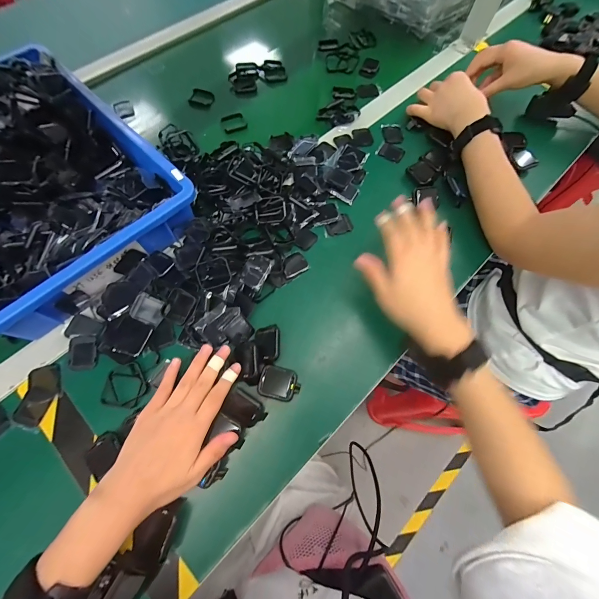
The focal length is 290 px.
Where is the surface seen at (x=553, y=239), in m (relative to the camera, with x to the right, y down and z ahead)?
(0.288, -0.068, 0.327)

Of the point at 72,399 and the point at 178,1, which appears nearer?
the point at 72,399

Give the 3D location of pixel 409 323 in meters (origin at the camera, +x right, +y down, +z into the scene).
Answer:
(0.122, 0.026, 0.319)

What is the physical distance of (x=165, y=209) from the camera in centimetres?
35.3

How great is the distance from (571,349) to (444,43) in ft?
2.13

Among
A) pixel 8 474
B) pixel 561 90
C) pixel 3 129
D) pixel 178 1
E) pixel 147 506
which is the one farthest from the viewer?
pixel 178 1

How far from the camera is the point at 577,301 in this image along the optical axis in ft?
1.22

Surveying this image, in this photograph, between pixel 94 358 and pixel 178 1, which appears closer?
pixel 94 358

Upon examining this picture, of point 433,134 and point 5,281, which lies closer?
point 5,281

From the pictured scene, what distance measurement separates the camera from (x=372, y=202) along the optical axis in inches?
18.01

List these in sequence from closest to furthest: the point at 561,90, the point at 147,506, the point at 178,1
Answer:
the point at 147,506 < the point at 561,90 < the point at 178,1

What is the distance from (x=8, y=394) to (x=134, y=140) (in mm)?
356

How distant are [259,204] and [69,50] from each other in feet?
3.04

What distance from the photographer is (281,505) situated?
0.43 meters

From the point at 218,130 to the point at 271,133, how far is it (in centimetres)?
9.7

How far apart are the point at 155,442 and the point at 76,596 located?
116 mm

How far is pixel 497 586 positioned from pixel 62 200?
24.40 inches

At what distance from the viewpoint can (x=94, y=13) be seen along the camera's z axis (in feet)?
2.69

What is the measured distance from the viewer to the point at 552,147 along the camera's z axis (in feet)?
1.73

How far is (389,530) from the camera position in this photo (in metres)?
0.94

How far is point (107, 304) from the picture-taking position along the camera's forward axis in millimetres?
373

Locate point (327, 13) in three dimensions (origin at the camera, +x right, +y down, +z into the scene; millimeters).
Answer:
(69, -706, 713)

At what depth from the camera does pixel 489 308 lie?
494 millimetres
